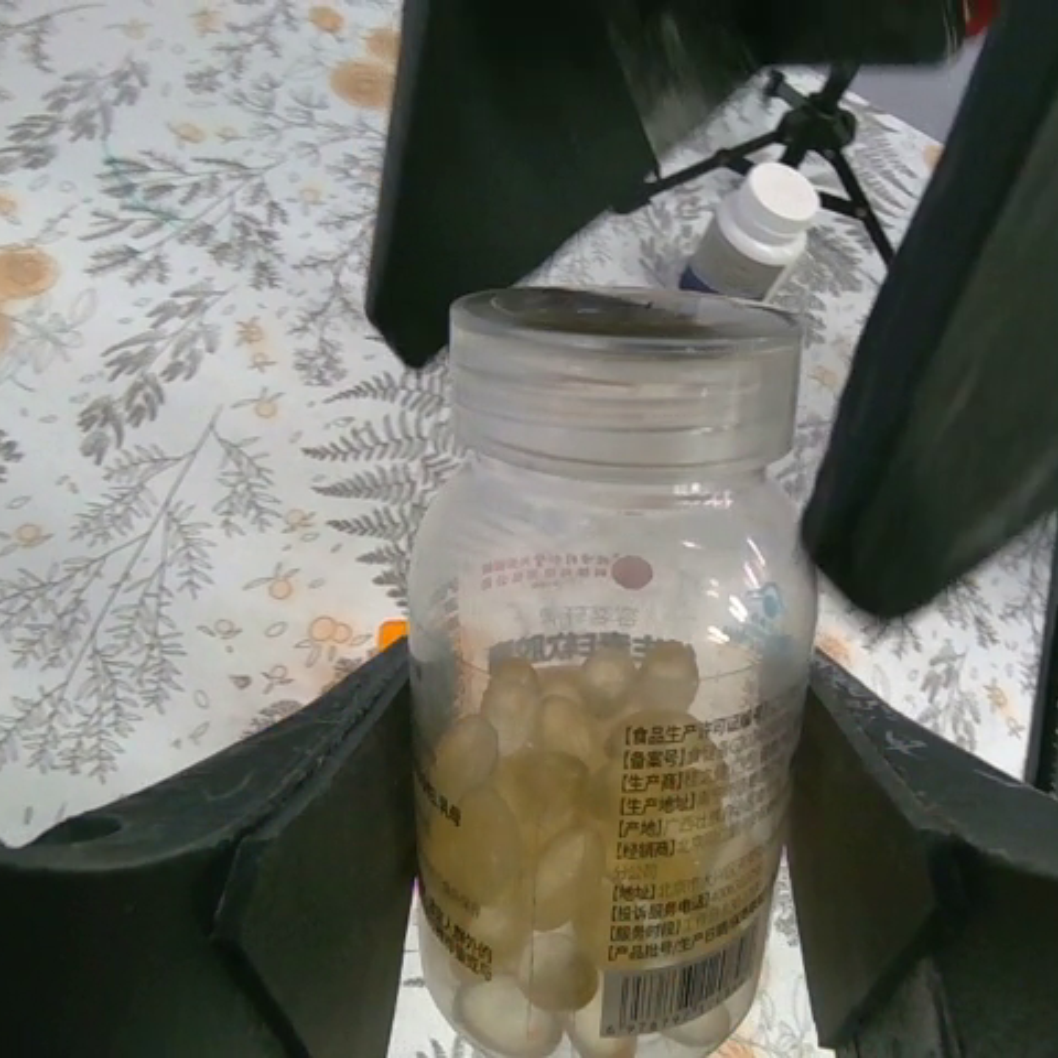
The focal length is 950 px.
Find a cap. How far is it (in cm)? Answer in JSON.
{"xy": [616, 384], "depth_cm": 9.1}
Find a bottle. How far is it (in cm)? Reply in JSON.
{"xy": [609, 578], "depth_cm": 9.8}
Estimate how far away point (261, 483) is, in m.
0.41
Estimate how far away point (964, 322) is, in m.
0.06
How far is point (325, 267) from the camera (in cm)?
47.0
